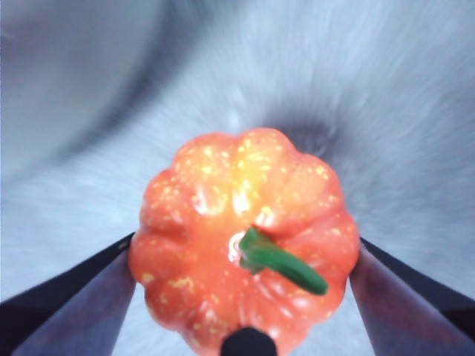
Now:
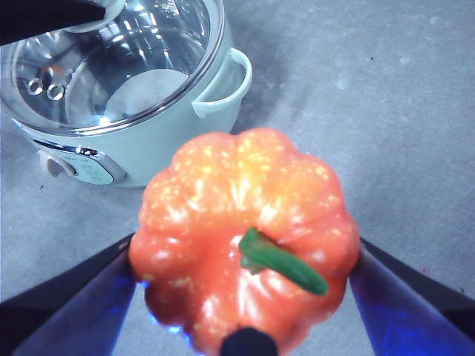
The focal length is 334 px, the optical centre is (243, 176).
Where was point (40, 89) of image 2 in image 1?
out of view
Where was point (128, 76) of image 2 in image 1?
out of view
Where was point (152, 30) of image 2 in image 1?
out of view
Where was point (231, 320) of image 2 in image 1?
moved
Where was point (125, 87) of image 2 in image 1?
out of view
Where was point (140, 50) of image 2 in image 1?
out of view
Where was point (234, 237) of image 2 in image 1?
moved
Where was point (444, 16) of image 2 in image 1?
out of view
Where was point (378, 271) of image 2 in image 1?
on the gripper
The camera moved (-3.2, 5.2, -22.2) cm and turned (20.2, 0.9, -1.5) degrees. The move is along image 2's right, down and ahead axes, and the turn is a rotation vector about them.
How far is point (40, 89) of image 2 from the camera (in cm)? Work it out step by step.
In image 1: out of view, so can't triangulate
Depth by eye ≈ 37.2 cm
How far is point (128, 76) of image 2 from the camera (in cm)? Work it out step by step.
In image 1: out of view, so can't triangulate
Depth by eye ≈ 45.3 cm
